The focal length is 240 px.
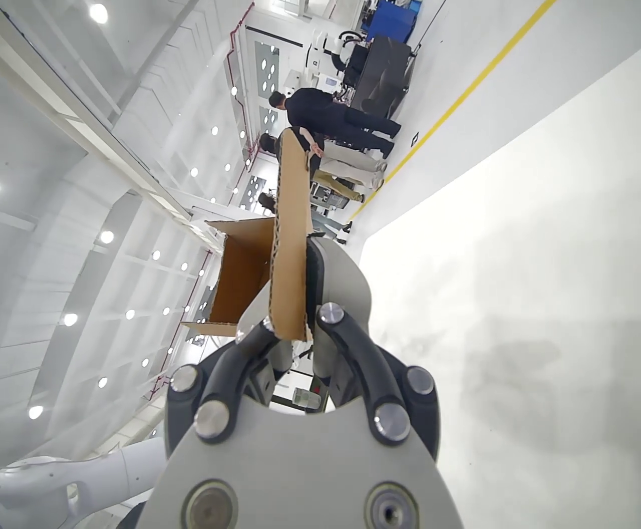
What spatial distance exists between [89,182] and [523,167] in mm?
4730

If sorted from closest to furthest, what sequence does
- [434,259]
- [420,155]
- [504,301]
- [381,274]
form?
[504,301] < [434,259] < [381,274] < [420,155]

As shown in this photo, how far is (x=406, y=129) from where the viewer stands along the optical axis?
2492 millimetres

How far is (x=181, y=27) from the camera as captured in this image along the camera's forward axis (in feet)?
11.564

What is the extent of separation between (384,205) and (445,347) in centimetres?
237.6

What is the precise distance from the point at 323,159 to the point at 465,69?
1.502 meters

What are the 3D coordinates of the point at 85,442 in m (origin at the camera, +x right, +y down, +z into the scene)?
(-4.248, 3.456, 4.147)

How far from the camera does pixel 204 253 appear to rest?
668.5cm

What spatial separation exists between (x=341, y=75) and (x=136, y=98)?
9.554 ft

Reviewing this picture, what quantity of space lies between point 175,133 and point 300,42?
332.0 centimetres

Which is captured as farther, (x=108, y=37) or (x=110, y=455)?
(x=108, y=37)

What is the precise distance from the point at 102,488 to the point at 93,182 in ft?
14.481

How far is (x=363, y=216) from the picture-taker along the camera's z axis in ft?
10.081

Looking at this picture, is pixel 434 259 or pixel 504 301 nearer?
pixel 504 301

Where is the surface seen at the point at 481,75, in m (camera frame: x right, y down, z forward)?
(1.140, -1.225, 1.443)

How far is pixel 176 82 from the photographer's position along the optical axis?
3770 mm

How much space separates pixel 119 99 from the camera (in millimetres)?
3204

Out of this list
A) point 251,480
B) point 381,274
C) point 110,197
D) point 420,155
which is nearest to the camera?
point 251,480

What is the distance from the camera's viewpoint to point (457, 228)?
13.55 inches

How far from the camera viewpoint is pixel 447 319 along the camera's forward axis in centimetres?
30.9

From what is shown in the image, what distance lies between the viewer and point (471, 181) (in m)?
0.341

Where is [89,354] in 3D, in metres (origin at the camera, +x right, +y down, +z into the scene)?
(-3.823, 1.642, 3.967)

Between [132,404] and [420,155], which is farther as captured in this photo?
[132,404]
